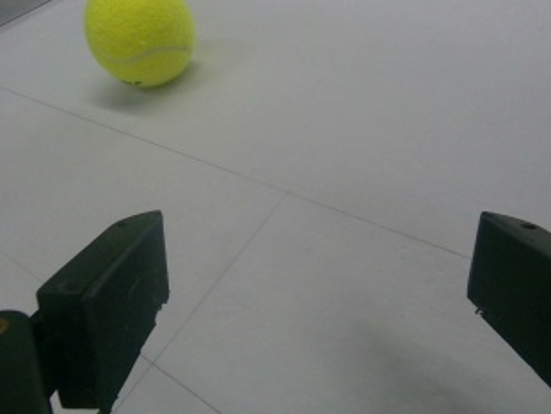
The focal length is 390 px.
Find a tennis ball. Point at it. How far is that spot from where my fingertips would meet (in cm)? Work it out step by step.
Where the fingertips would meet: pixel (312, 235), depth ≈ 11.2 cm
Tennis ball: pixel (139, 31), depth ≈ 22.1 cm
Ahead = object depth - fingertip depth = 22.1 - 11.2 = 10.9 cm
Right of the fingertips ≈ -9.1 cm
Down from the fingertips ≈ -11.1 cm
Distance = √(ahead² + right² + down²) = √(10.9² + (-9.1)² + (-11.1)²) = 18.0 cm
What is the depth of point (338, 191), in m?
0.181
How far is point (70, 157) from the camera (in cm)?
22.8
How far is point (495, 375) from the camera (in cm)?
12.1
